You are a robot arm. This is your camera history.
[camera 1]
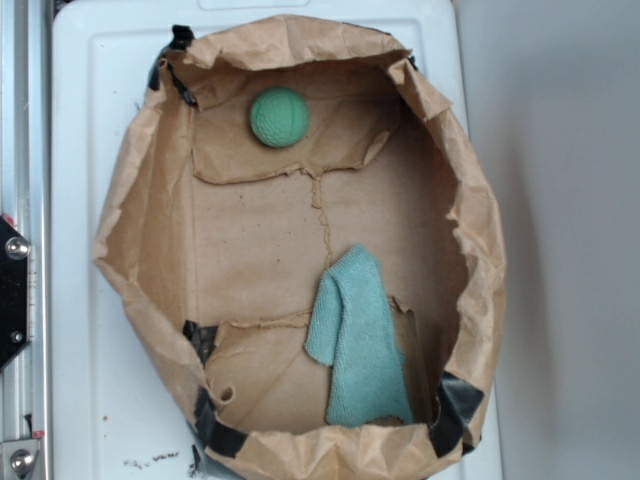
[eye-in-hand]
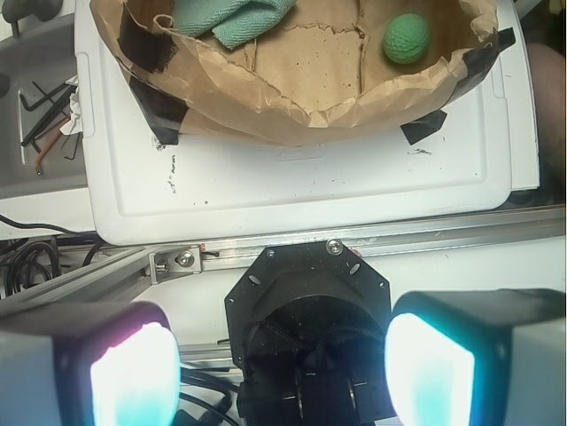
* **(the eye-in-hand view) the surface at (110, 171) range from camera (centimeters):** 27
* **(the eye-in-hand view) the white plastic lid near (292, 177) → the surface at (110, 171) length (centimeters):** 17
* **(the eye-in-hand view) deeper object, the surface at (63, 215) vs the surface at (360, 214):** surface at (63, 215)
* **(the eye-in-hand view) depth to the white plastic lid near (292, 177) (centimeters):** 26
